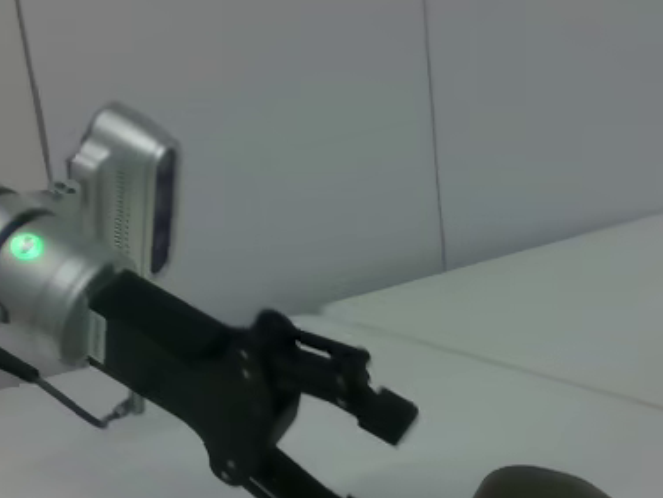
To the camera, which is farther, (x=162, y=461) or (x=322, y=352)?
(x=162, y=461)

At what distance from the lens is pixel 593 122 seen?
1.202m

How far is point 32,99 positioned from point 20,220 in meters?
0.439

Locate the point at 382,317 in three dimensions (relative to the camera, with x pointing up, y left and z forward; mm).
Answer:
(-61, -46, 947)

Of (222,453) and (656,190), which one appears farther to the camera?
(656,190)

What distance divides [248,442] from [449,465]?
180mm

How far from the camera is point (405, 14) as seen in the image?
3.470 ft

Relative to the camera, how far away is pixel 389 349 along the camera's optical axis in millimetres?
849

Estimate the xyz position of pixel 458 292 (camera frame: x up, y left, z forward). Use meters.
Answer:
(-0.042, -0.120, 1.007)

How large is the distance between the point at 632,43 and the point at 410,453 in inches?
29.19

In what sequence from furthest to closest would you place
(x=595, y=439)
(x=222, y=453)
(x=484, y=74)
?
1. (x=484, y=74)
2. (x=595, y=439)
3. (x=222, y=453)

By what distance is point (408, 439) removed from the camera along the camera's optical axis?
25.28 inches

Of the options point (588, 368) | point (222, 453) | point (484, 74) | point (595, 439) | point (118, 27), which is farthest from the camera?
point (484, 74)

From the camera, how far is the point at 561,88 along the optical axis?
46.08 inches

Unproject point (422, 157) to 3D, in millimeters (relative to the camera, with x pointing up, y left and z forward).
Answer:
(93, -93, 1094)

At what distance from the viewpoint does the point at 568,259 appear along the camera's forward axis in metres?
1.101

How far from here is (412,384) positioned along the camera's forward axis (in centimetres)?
74.9

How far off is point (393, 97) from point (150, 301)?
636 mm

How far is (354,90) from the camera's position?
1041 millimetres

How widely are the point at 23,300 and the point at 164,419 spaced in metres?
0.283

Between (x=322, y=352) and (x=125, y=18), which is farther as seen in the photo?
(x=125, y=18)

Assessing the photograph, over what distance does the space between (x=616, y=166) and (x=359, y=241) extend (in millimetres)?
346

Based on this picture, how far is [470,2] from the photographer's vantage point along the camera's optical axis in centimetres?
109.4
